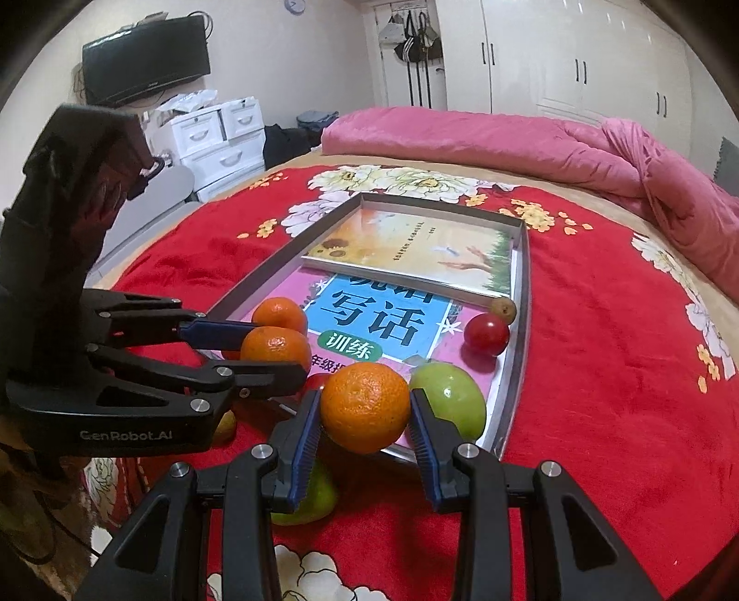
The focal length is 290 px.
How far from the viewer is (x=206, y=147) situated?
1048 millimetres

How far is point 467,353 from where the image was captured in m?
0.194

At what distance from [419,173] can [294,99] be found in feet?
7.025

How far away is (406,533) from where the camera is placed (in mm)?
116

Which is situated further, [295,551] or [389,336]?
[389,336]

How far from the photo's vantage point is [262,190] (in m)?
0.507

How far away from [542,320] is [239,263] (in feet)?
1.084

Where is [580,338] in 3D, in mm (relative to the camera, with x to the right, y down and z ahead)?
(175, 12, 184)

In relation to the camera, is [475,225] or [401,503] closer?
[401,503]

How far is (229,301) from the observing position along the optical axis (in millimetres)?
222

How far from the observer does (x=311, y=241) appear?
30.5cm

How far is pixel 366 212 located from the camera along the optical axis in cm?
35.9

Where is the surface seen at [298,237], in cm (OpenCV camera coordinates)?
(-7.2, -9.2, 28.6)

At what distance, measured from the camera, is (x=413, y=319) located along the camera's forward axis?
0.222m

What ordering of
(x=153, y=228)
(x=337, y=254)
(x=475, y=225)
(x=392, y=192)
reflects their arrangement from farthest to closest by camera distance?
(x=153, y=228), (x=392, y=192), (x=475, y=225), (x=337, y=254)

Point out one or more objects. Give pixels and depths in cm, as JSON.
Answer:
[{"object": "green apple", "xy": [314, 497], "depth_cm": 11.8}]

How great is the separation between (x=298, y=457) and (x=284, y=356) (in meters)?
0.079

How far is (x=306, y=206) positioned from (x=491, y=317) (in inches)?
13.19
